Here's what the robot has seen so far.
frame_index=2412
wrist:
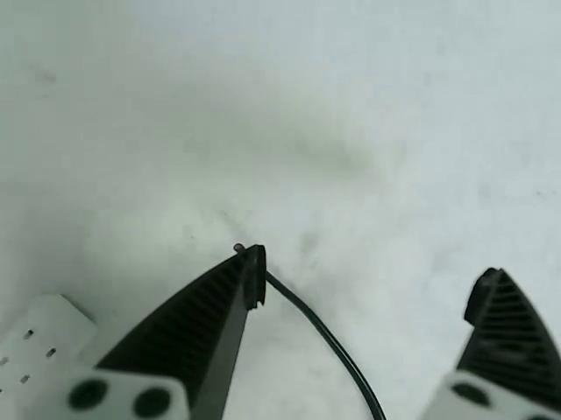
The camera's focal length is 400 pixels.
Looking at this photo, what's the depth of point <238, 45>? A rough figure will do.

163 mm

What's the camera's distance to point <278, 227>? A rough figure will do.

183 mm

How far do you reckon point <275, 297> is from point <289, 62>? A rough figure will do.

108 mm

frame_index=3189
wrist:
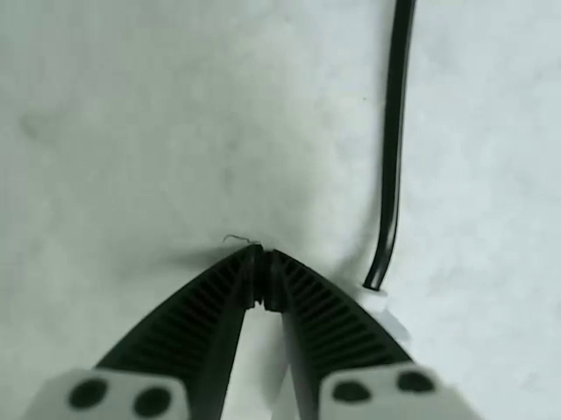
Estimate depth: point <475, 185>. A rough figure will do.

145 mm

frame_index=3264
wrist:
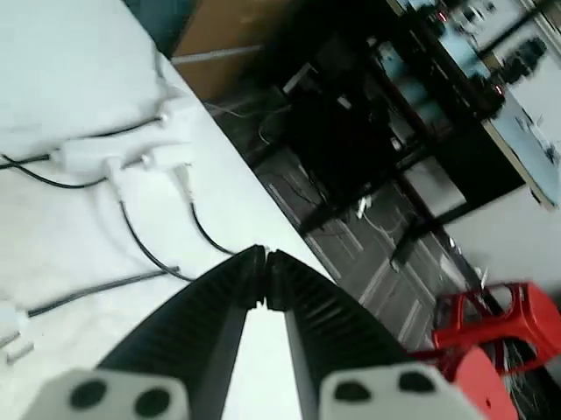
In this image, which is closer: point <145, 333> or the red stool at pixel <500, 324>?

point <145, 333>

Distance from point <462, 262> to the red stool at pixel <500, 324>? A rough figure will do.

669 mm

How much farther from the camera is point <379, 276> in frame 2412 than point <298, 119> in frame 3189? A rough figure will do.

52 mm

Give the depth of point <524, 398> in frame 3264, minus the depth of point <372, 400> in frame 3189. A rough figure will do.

1980 mm

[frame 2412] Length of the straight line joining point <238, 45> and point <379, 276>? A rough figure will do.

120 mm

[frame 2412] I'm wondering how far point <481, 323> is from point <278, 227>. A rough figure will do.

101 mm

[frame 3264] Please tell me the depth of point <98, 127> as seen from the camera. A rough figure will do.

444 mm

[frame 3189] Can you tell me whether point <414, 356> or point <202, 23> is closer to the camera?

point <202, 23>

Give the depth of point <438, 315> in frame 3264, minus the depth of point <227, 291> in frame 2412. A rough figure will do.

1873 mm

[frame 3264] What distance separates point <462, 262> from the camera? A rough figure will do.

2366 mm

